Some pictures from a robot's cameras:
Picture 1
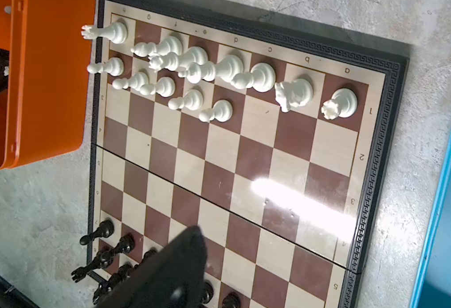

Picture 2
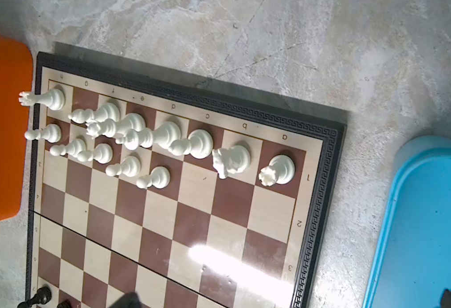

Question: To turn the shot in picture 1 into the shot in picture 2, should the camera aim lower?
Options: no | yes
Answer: no

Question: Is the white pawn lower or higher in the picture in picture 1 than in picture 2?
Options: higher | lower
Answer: higher

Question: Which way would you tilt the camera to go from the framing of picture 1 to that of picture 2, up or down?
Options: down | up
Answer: up

